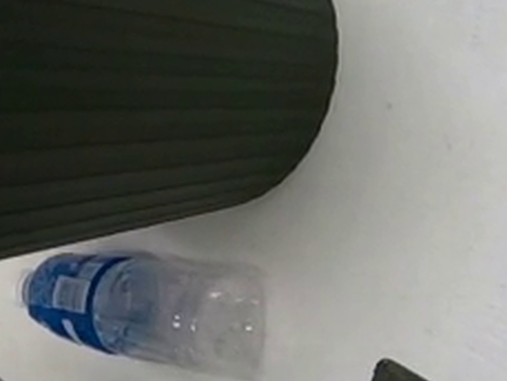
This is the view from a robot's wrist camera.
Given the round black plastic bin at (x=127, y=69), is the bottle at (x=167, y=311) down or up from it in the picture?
down
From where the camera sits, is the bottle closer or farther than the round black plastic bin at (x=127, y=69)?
farther
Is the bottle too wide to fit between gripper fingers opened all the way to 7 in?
no
